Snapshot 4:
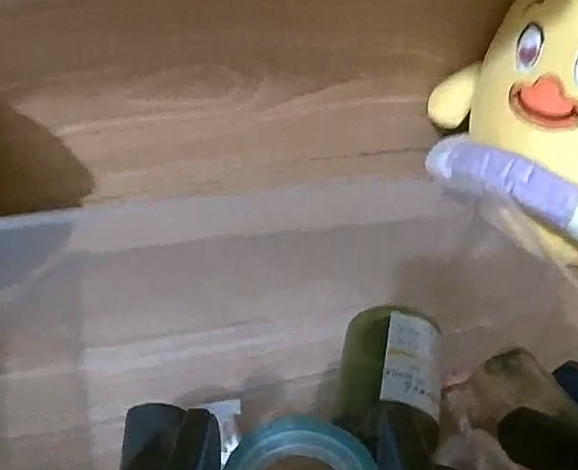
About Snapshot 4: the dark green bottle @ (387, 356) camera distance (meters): 0.188
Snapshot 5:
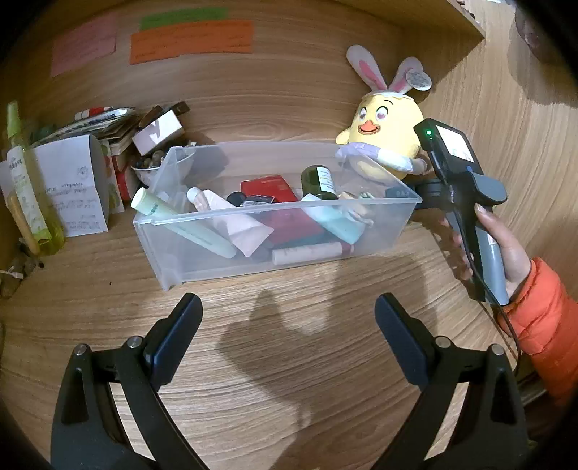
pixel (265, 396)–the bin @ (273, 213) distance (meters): 0.129
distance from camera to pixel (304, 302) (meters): 0.184
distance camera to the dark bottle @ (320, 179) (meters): 0.257
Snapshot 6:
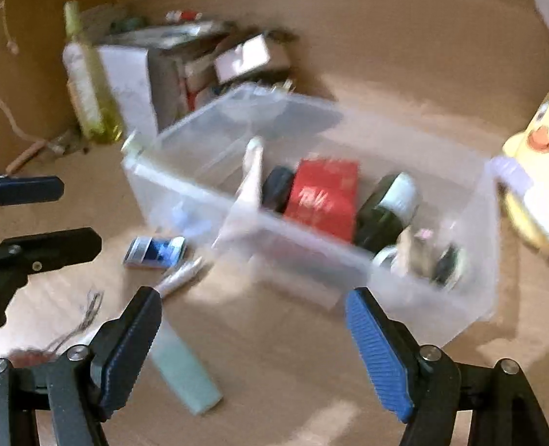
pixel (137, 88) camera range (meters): 0.308
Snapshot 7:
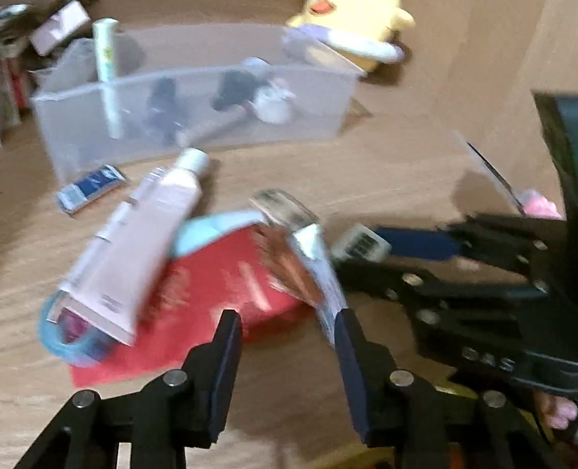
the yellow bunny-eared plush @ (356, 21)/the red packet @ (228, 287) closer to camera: red packet
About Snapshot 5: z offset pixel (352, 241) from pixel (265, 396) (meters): 0.091
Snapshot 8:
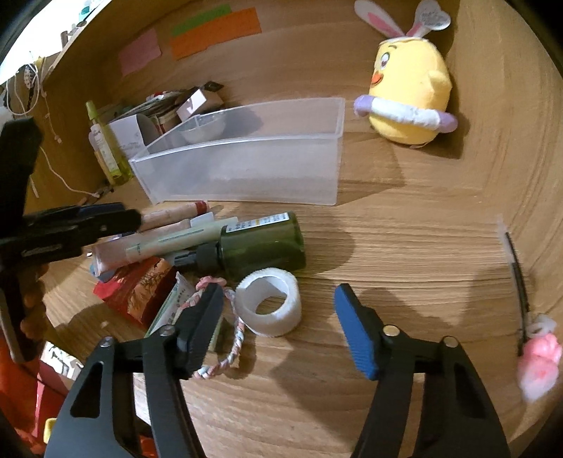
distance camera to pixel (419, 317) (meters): 0.110
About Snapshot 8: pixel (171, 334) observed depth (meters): 0.069
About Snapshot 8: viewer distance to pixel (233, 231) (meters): 0.137
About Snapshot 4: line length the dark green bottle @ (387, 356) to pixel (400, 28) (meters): 0.221
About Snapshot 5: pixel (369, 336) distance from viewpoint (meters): 0.159
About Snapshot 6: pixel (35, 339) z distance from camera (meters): 0.172
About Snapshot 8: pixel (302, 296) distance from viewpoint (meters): 0.142
